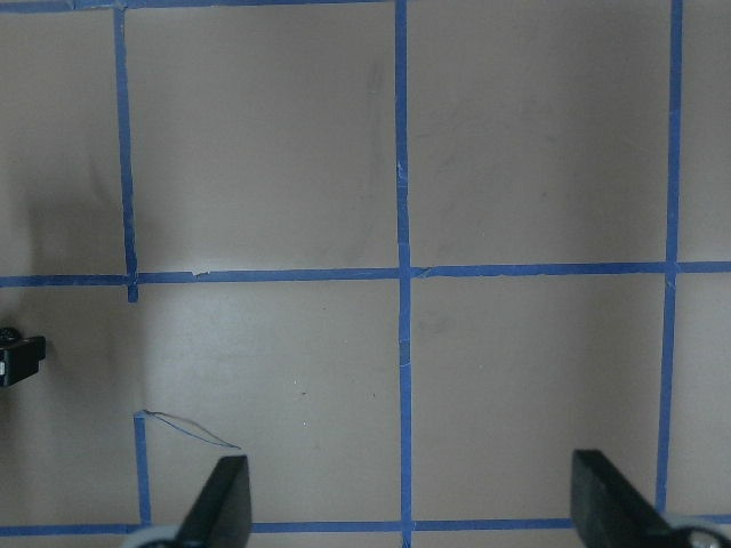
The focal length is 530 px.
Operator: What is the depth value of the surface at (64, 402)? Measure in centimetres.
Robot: 49.3 centimetres.
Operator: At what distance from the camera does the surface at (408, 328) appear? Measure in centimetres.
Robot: 48.3 centimetres.
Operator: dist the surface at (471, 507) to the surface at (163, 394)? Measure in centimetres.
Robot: 30.5 centimetres.
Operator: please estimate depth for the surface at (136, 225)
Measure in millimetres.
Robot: 477 millimetres.
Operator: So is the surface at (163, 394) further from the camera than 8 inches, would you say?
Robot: Yep.
